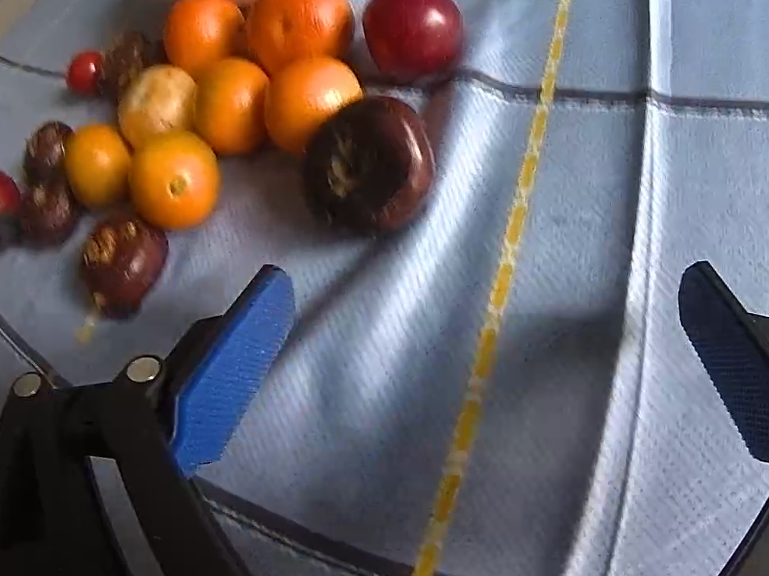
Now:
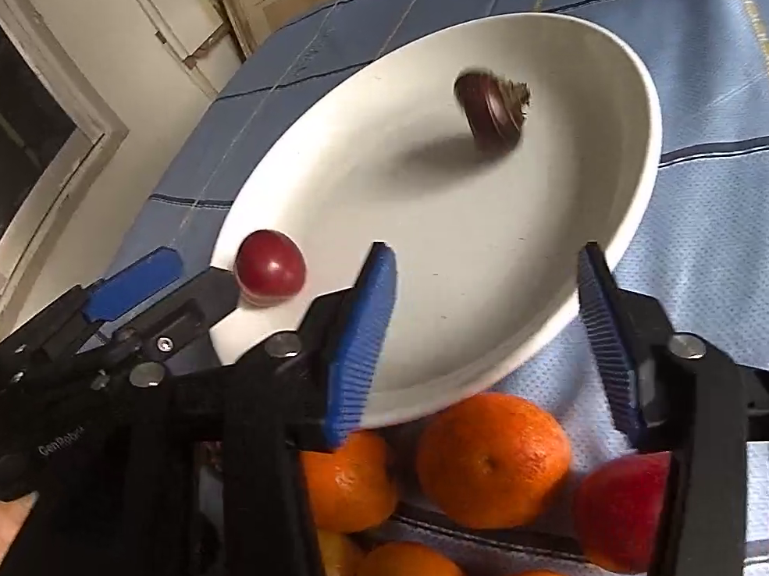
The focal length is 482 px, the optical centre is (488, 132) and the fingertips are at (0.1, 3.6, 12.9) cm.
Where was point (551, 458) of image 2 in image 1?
[326, 25]
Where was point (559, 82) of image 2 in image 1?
out of view
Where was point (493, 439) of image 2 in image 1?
[290, 5]
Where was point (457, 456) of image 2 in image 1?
[262, 23]
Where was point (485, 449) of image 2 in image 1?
[280, 14]
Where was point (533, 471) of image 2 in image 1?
[313, 33]
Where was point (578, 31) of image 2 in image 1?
out of view
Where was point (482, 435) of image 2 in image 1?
[279, 3]
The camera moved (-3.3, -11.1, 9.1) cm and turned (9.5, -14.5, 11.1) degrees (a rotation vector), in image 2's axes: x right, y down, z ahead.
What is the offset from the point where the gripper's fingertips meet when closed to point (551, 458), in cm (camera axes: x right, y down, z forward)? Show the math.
In image 1: (326, 25)
Lens distortion: too large to triangulate
Depth by eye ≈ 11.4 cm
Right of the camera ≈ 1.8 cm
Down from the camera ≈ 9.3 cm
Offset = (right, down, depth) − fingertips = (1.8, 9.3, 11.4) − (0.1, 3.6, 12.9) = (1.7, 5.7, -1.5) cm
If I closed now, would that point be between the fingertips? no
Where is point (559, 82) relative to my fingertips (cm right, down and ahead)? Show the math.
In image 1: out of view, so can't triangulate
Depth by eye ≈ 26.3 cm
Right of the camera = (x − centre x) × depth / focal length = (559 − 488) × 26.3 / 482 = 3.9 cm
Down from the camera = (y − centre y) × depth / focal length = (82 − 132) × 26.3 / 482 = -2.7 cm
Offset = (right, down, depth) − fingertips = (3.9, -2.7, 26.3) − (0.1, 3.6, 12.9) = (3.8, -6.3, 13.4) cm
If I closed now, would that point be between the fingertips? no
